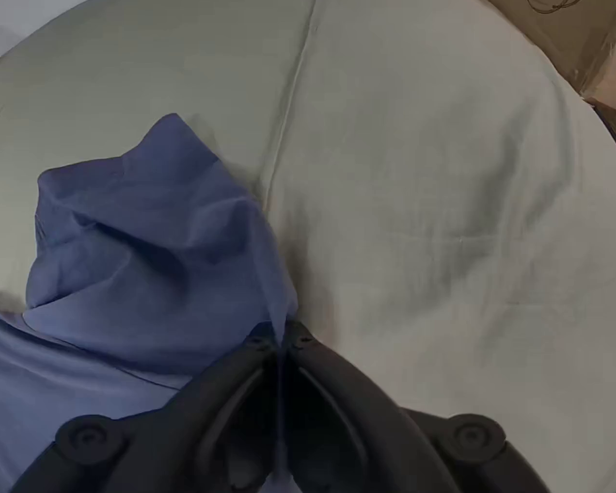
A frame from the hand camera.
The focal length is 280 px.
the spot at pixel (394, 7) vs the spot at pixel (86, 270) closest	spot at pixel (86, 270)
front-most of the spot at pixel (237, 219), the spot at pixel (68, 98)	spot at pixel (237, 219)
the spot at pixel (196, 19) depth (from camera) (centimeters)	22.8
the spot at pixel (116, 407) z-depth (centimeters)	10.5
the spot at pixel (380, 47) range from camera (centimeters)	20.0
